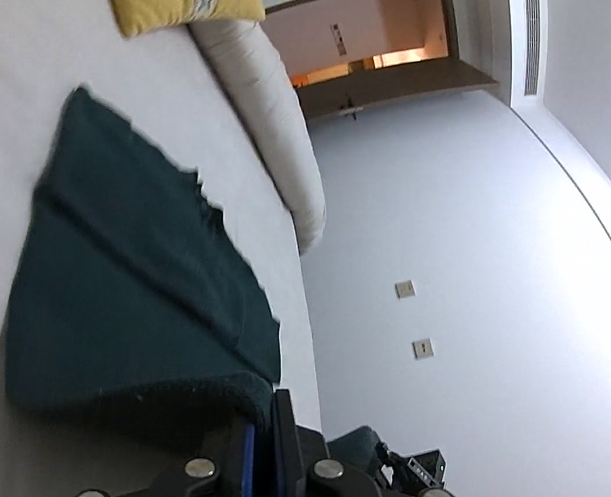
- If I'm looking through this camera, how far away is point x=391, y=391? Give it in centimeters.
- About 145 centimeters.
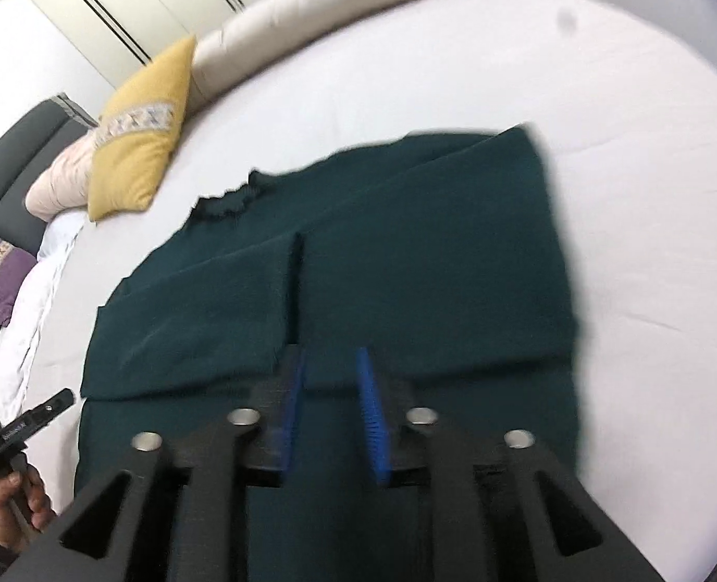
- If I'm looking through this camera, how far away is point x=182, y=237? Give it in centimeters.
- About 35 centimeters.
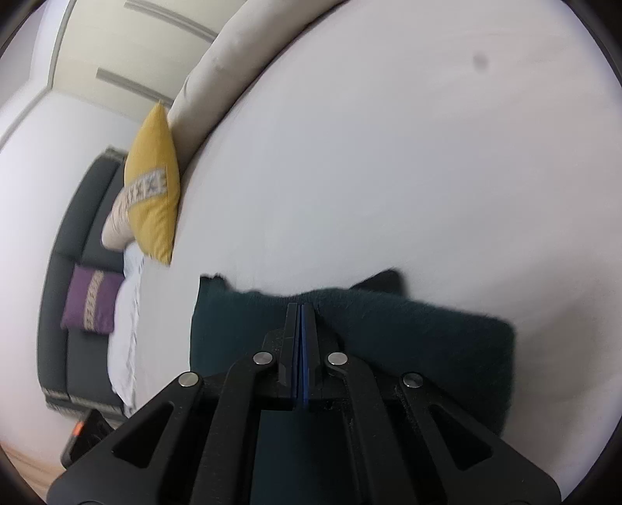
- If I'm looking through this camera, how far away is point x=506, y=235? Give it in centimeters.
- About 9 centimeters.
